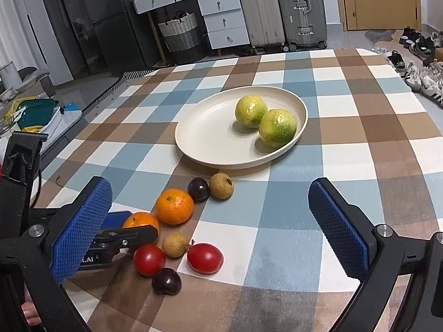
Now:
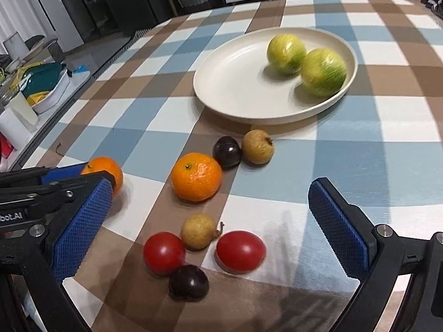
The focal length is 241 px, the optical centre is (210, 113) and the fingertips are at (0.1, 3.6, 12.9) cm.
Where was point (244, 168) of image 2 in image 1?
[211, 202]
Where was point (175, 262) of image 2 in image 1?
[157, 266]
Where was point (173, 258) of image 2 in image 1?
[155, 263]
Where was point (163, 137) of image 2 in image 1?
[149, 176]
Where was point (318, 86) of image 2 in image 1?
[271, 140]
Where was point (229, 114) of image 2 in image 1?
[201, 161]
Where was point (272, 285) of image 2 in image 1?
[229, 284]
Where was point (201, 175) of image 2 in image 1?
[178, 205]
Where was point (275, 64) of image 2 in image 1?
[241, 121]
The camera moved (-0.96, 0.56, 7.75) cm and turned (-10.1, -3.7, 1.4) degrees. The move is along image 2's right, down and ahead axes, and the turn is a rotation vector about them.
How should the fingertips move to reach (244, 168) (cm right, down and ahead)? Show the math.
Match in image 1: (211, 202)
Lens distortion: small
With the camera's turn undone = (211, 202) rotated by (10.1, 3.7, -1.4) degrees = (228, 156)
Shift in x = 228 - 244 = -16 px
Pixels from centre = 228 - 210 = 18 px
Depth = (focal length * move right - pixels from centre * move ahead) / shift = (241 * (-0.96) - 18 * 7.75) / (-16) = (-231.36 - 139.5) / (-16) = -370.86 / (-16) = 23.2 cm
Right of the camera ~ 3.4 cm
Down from the camera ~ 5.5 cm
Offset = (right, down, depth) - fingertips = (3.4, 5.5, 23.2) - (0.1, 3.6, 12.9) = (3.3, 1.9, 10.3) cm
Is that point where the fingertips would close? no
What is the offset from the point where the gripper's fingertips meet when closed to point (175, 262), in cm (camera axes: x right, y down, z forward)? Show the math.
Match in image 1: (157, 266)
Lens distortion: too large to triangulate
Depth by eye ~ 15.3 cm
Right of the camera ~ -2.6 cm
Down from the camera ~ 11.0 cm
Offset = (right, down, depth) - fingertips = (-2.6, 11.0, 15.3) - (0.1, 3.6, 12.9) = (-2.7, 7.4, 2.4) cm
Is that point where the fingertips would close? no
